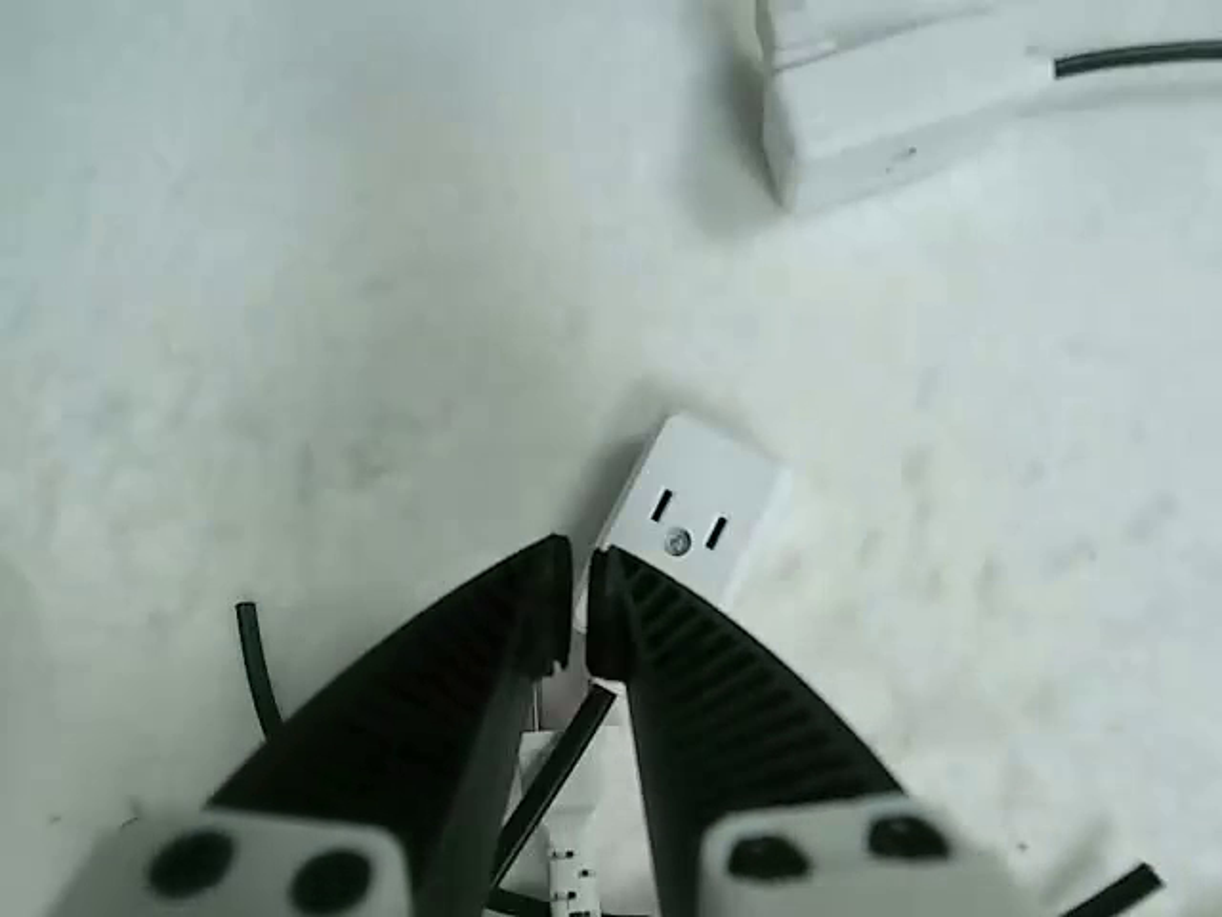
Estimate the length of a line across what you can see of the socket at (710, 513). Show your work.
Real size ≈ 2.9 cm
Edges: (632, 472), (754, 536)
Size in the image = √((754 − 632)² + (536 − 472)²) = 138 px
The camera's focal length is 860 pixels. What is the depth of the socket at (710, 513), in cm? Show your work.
Depth = focal length × real size / size in the image = 860 × 2.9 / 138 = 18.1 cm
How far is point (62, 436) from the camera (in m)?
0.234
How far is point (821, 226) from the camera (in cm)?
19.8
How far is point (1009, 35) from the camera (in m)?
0.167
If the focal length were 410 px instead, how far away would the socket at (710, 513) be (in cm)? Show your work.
Depth = focal length × real size / size in the image = 410 × 2.9 / 138 = 8.6 cm
